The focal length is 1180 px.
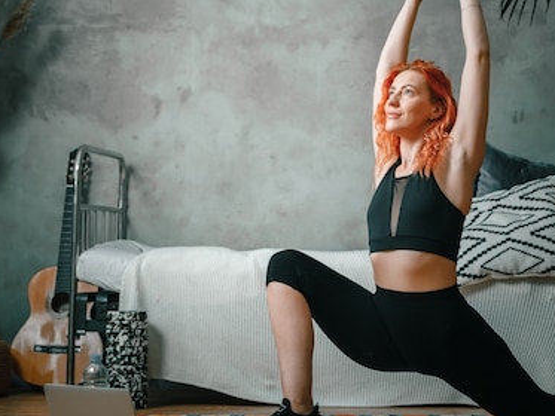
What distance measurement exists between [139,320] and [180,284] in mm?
198

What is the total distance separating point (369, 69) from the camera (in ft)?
15.7

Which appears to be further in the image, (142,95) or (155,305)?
(142,95)

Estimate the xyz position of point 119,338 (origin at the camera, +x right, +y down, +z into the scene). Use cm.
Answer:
(-50, 41, 380)

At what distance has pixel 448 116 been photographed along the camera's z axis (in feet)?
9.96

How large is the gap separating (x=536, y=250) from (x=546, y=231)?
0.32 ft

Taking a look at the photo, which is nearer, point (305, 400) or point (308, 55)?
point (305, 400)

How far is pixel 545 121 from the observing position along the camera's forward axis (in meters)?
4.71

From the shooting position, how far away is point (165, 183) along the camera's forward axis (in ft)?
15.8

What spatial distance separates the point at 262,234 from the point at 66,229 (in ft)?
2.62

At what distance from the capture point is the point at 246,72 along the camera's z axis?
483 centimetres

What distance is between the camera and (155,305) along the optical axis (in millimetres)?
3941

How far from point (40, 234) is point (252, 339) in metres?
1.35

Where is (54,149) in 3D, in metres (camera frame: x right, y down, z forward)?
(-0.91, -0.24, 4.85)

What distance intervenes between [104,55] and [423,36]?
4.27 feet

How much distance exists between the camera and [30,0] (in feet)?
15.2

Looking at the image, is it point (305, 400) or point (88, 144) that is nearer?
point (305, 400)

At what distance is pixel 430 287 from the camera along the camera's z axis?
9.54 feet

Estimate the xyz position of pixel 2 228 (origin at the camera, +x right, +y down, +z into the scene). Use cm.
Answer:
(-112, 8, 484)

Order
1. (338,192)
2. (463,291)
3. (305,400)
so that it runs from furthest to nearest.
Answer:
(338,192) > (463,291) > (305,400)

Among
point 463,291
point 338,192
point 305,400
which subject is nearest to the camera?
point 305,400

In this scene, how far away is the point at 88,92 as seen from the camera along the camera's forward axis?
15.9 ft

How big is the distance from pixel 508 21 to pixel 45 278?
2099 millimetres
